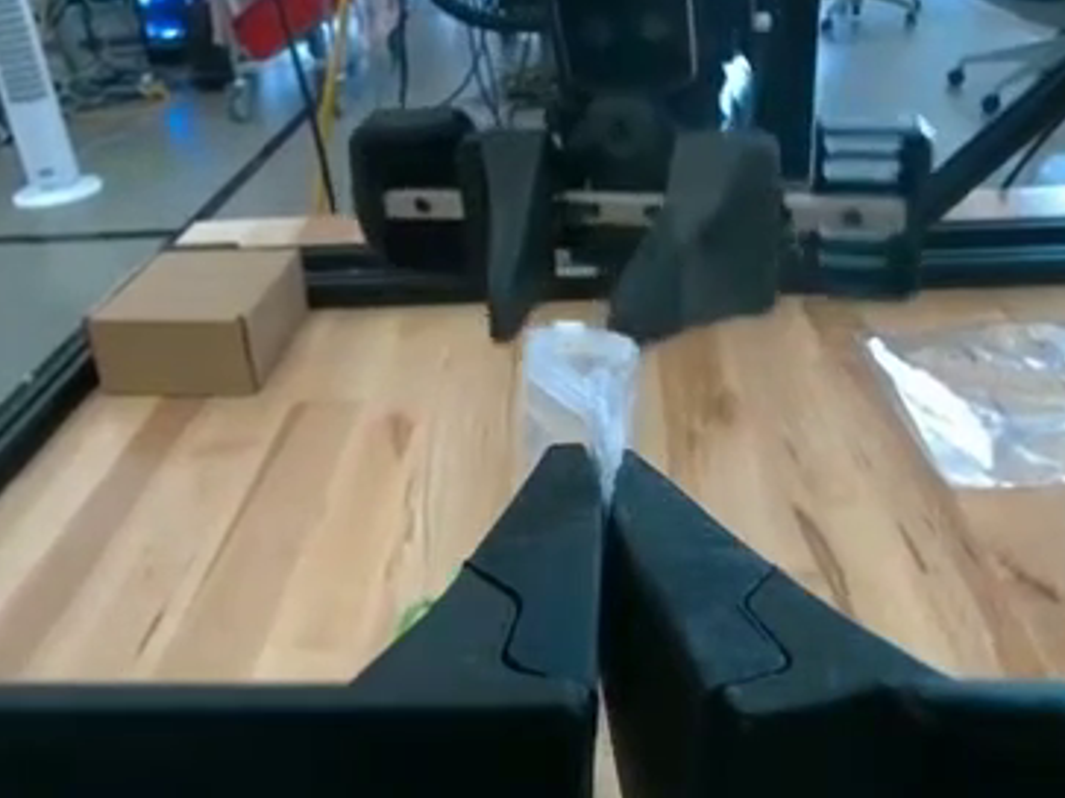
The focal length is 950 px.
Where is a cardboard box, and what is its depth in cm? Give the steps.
Pixel: (195, 324)
Edge pixels: (89, 322), (300, 322)
Size in pixels = 300 - 89 = 211 px
Actual size ≈ 13.0 cm
Distance from the camera = focal length × actual size / size in pixels = 950 × 13.0 / 211 = 58.5 cm
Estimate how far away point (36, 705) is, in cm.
3.4
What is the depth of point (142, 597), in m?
0.433
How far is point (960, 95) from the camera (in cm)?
326.0
